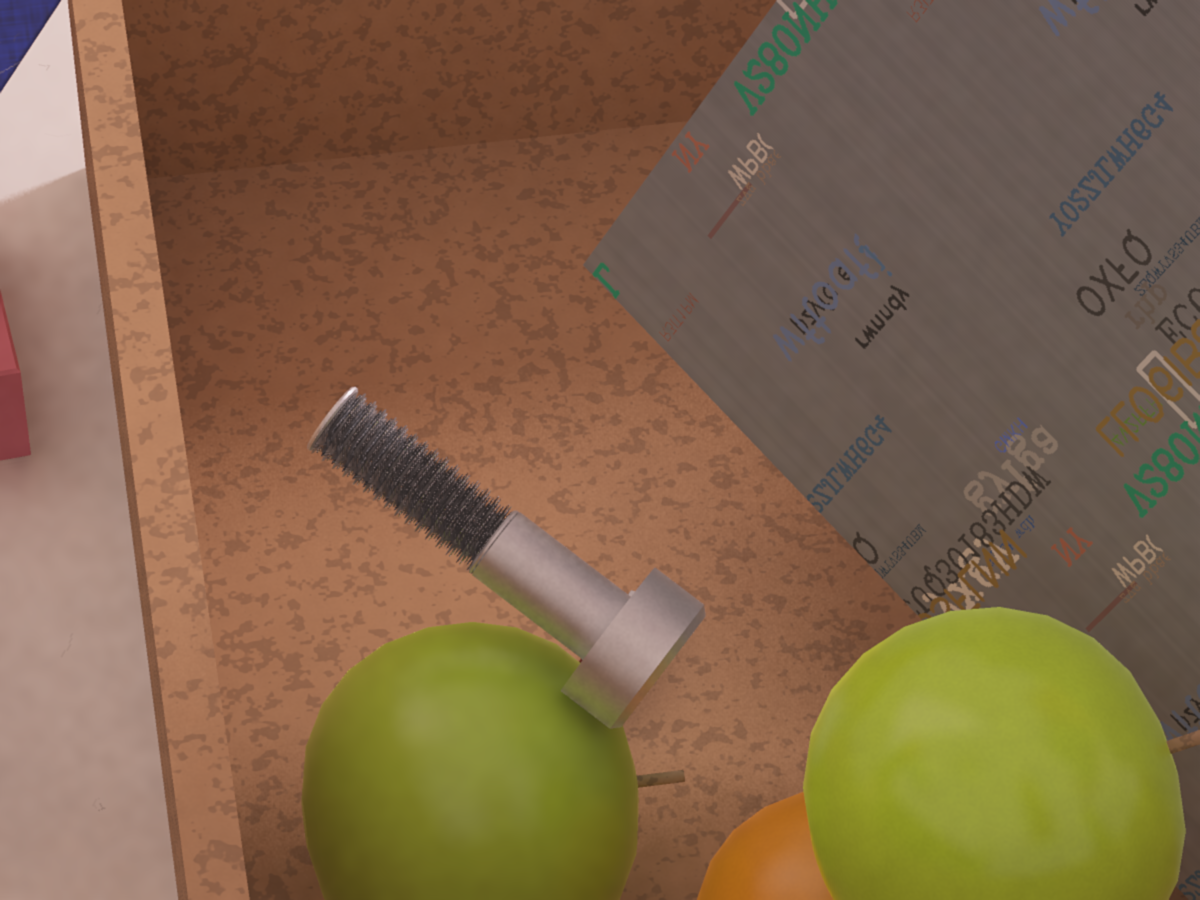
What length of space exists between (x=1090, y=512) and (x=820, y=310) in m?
0.068

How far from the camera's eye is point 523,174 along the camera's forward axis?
103.5cm

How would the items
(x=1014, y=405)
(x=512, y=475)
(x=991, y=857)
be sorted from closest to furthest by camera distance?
(x=991, y=857) < (x=1014, y=405) < (x=512, y=475)

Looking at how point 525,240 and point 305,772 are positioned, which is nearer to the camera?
point 305,772

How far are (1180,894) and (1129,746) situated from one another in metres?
0.139

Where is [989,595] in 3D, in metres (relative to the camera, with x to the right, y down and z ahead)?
(0.079, 0.029, 0.845)

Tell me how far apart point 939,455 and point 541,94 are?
234 millimetres

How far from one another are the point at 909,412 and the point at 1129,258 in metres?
0.071

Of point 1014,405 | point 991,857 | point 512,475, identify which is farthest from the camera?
point 512,475

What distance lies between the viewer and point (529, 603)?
0.811m

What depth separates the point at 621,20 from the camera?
40.33 inches

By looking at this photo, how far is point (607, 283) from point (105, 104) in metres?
0.111

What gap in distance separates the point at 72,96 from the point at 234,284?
0.088 metres

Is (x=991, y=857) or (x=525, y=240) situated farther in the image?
(x=525, y=240)

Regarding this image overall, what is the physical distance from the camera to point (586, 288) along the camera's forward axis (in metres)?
1.005

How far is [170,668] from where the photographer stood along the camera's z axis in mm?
756

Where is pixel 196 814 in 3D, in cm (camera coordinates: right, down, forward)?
(-7.1, 6.4, 73.2)

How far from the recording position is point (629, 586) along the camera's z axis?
934 mm

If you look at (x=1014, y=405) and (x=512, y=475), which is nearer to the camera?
(x=1014, y=405)

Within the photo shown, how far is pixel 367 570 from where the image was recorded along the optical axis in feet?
3.075

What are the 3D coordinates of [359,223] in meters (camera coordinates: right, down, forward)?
(-0.059, -0.055, 1.022)

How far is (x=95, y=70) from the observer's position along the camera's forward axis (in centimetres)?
87.9

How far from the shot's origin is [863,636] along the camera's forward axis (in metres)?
0.923
